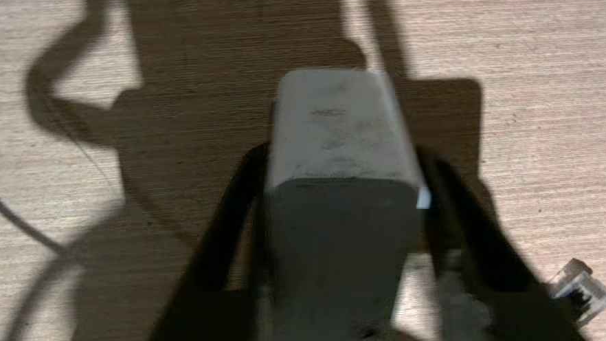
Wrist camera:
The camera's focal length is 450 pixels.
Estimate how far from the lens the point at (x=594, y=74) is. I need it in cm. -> 14.5 cm
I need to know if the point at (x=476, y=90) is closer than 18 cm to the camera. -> Yep
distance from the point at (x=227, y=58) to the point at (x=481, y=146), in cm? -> 8.5 cm
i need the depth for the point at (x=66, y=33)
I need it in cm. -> 13.0 cm
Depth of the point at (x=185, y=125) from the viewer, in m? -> 0.138 m
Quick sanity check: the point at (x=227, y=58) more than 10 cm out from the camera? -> Yep
